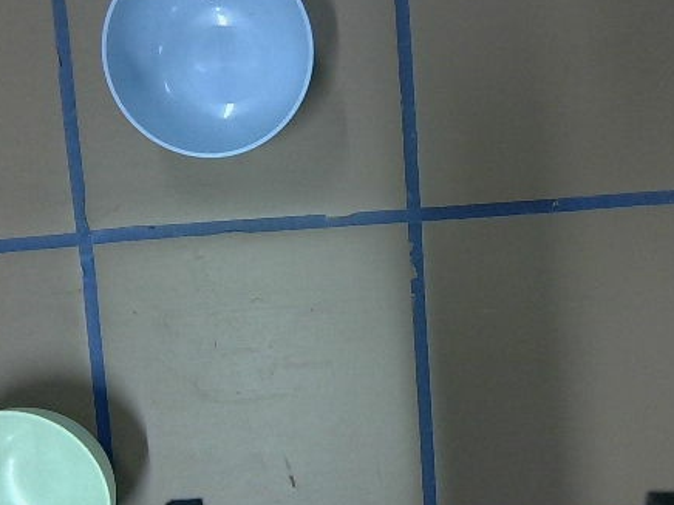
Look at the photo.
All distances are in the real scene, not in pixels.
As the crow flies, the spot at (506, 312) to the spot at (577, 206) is 9.3 cm.
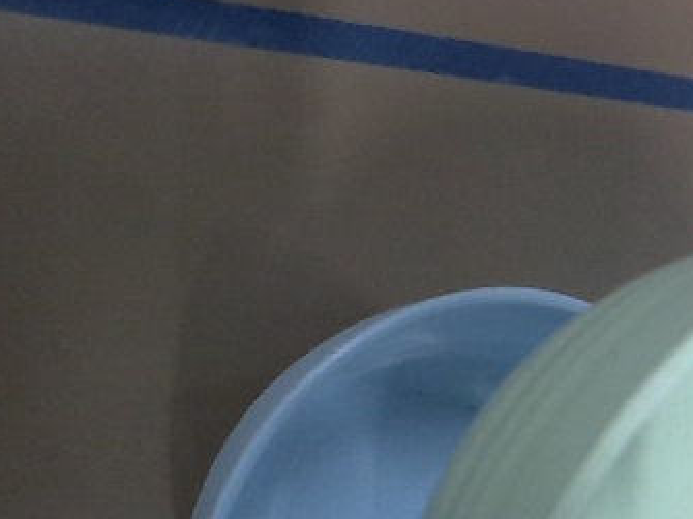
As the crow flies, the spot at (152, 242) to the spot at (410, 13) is 8.9 cm.
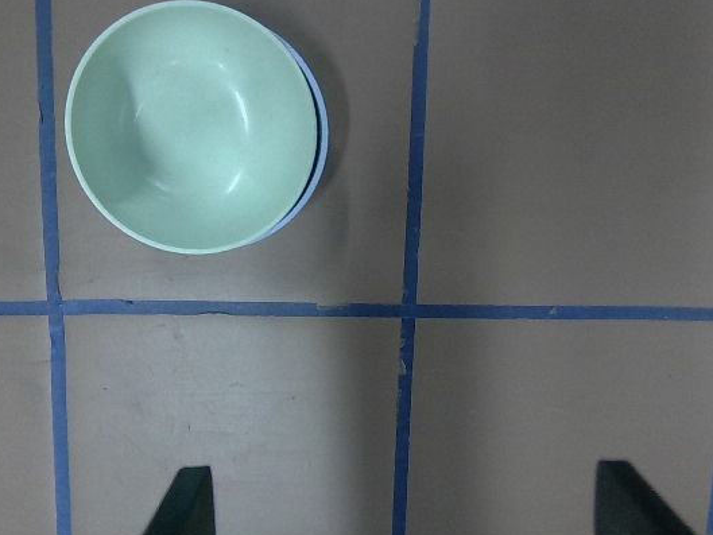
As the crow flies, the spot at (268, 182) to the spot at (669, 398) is 32.8 cm.
